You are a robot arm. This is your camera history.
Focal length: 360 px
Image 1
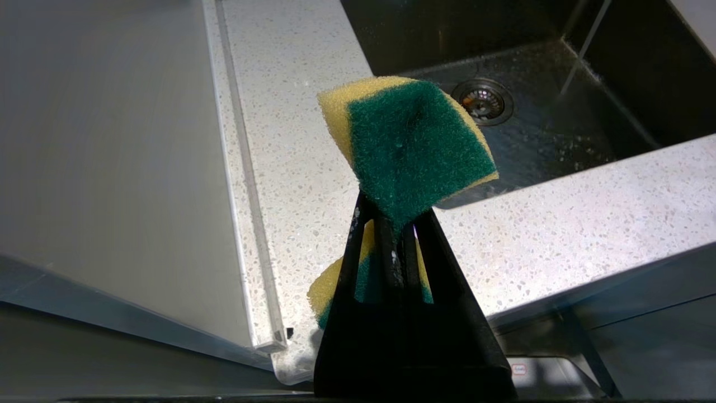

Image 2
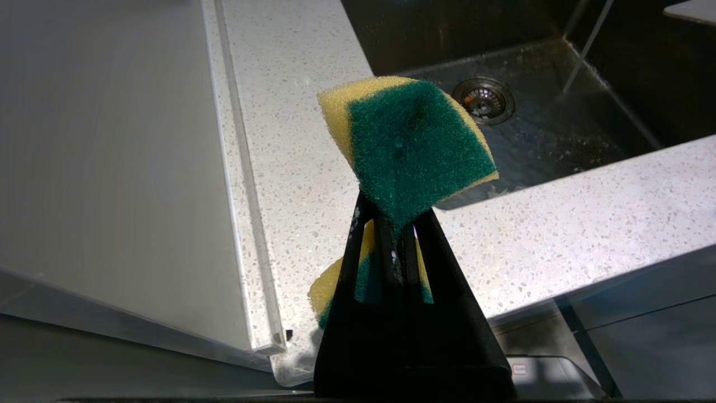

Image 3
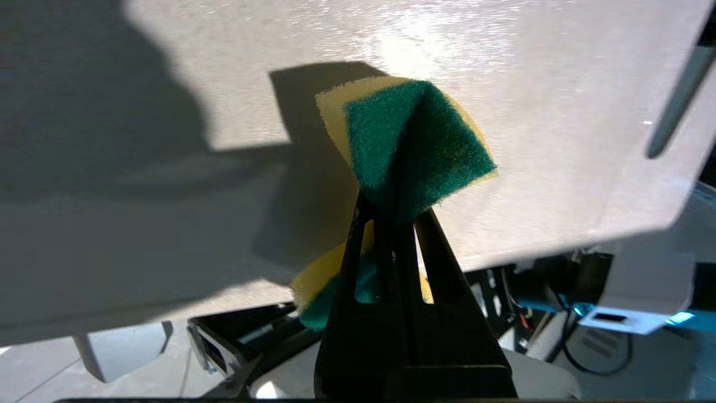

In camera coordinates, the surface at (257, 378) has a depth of 38cm.
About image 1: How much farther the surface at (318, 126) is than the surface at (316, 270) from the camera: 8cm.
